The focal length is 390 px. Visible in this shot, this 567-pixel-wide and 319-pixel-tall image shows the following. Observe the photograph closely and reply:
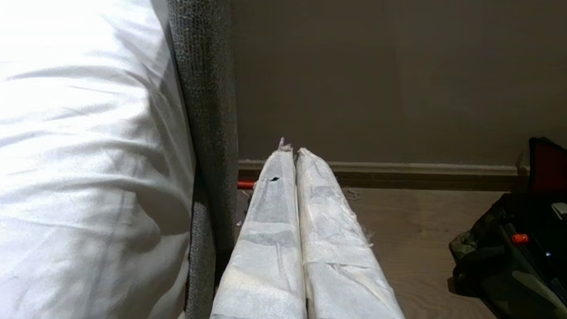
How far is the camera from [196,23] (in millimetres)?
349

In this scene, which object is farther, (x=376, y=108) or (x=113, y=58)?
(x=376, y=108)

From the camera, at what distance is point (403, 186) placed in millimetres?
955

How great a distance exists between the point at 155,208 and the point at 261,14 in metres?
0.442

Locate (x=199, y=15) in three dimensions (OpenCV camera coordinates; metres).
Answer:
(-0.074, -0.126, 0.347)

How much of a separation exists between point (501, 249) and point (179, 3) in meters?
0.693

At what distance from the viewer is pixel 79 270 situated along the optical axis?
0.670 ft

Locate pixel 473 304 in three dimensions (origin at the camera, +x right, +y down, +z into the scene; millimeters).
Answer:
(368, 284, 778)

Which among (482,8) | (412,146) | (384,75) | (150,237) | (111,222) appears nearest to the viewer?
(111,222)

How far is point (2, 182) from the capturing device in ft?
0.698

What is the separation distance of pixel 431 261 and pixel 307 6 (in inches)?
22.27

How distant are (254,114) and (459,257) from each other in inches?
20.17

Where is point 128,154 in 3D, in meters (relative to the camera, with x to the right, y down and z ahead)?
(-0.112, -0.004, 0.274)

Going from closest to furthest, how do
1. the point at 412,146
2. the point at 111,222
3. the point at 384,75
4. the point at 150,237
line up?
the point at 111,222
the point at 150,237
the point at 384,75
the point at 412,146

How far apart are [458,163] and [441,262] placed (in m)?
0.231

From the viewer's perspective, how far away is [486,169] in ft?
3.054

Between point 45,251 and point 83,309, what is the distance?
0.037 metres

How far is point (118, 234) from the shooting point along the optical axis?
24.1 centimetres

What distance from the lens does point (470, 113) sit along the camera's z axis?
0.811m

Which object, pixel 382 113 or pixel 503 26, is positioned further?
pixel 382 113

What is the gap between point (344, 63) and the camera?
719 mm

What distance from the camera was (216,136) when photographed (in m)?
0.471

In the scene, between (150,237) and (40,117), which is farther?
(150,237)
